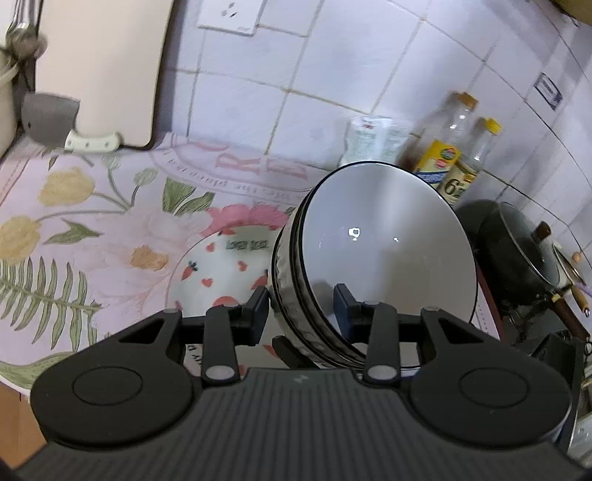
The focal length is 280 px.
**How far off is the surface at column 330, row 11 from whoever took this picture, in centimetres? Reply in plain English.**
It's 30.5 cm away.

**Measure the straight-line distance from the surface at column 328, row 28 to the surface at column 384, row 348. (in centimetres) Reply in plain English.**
Estimated: 41.6 cm.

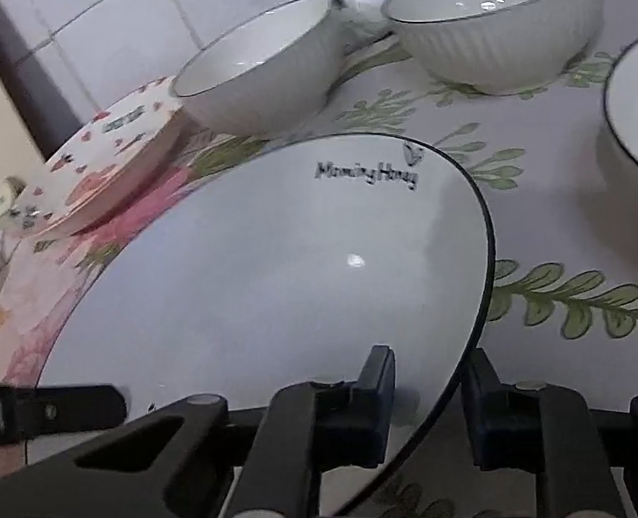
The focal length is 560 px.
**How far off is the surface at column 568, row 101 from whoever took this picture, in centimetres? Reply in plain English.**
It's 27.4 cm away.

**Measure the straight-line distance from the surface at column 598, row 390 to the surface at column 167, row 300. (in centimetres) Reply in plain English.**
Estimated: 16.9 cm.

